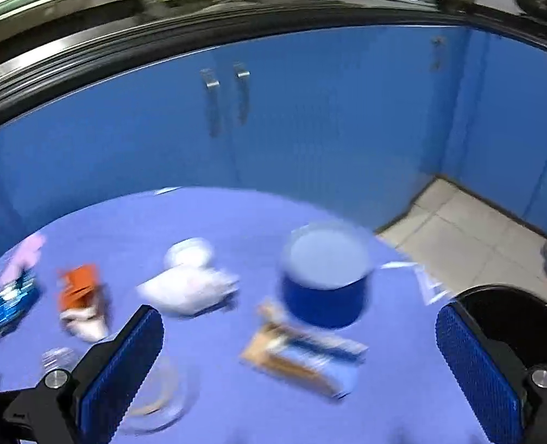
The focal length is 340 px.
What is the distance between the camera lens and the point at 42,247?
1.110 ft

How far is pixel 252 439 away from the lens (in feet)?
0.630

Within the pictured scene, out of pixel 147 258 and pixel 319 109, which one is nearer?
pixel 147 258

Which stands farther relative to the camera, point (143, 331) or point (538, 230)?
point (538, 230)

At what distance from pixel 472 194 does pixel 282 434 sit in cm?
147.3

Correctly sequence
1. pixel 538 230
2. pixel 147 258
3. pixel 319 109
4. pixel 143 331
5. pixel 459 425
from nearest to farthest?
pixel 143 331 → pixel 459 425 → pixel 147 258 → pixel 319 109 → pixel 538 230

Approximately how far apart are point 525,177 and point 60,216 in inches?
58.42

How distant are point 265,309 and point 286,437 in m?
0.094

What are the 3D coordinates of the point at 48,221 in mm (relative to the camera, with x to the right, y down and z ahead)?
(-324, 0, 402)

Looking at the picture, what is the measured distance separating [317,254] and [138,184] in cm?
33.7

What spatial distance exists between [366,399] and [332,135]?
0.625m

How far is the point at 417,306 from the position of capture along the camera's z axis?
0.267 meters

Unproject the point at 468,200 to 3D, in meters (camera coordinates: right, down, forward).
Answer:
(0.873, -0.096, 1.323)

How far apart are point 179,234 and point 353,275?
0.197 meters

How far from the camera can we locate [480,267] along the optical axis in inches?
40.57

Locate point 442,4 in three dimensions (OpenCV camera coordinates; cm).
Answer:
(74.4, -98.7, 113.3)

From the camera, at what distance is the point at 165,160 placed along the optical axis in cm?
49.2

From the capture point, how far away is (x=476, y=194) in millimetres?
1310

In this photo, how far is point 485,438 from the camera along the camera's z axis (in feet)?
0.554

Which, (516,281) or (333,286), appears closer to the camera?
(333,286)

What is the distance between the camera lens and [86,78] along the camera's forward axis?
0.350 metres

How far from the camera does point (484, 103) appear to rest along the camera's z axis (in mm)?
1079

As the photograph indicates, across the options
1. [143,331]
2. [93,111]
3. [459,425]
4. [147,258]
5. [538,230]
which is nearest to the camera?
[143,331]
